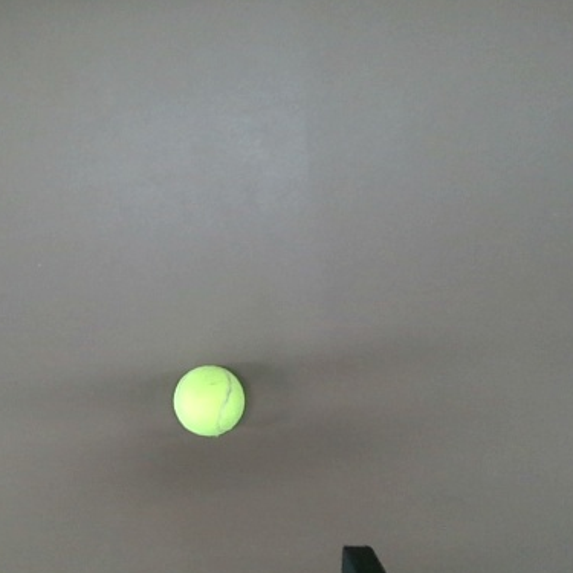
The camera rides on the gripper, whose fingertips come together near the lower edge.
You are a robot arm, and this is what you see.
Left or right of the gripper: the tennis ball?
Right
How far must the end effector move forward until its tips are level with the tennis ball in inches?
14.5 inches
